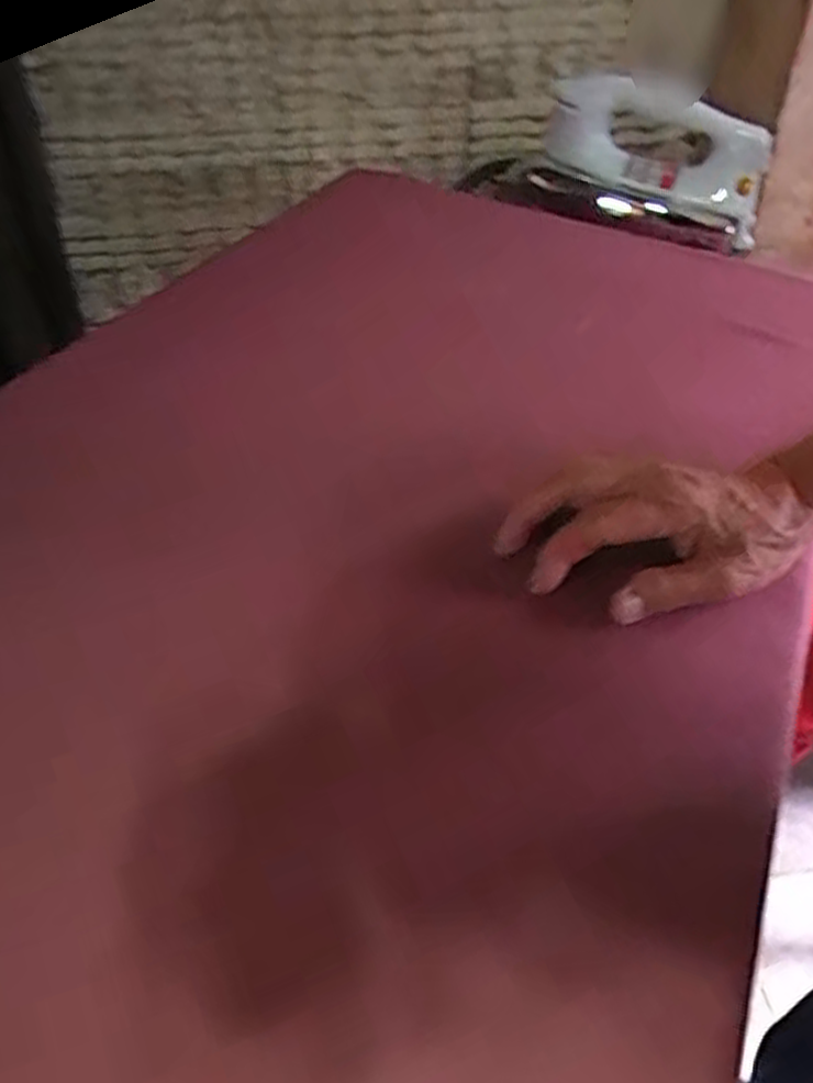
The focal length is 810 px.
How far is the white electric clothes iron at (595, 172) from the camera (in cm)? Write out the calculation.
Edges: (461, 178), (751, 246)
Real size parallel to the image plane ≈ 28.4 cm
Apparent size = √((751 - 461)² + (246 - 178)²) = 298 px
Depth = focal length · real size / apparent size = 810 · 28.4 / 298 = 77.2 cm
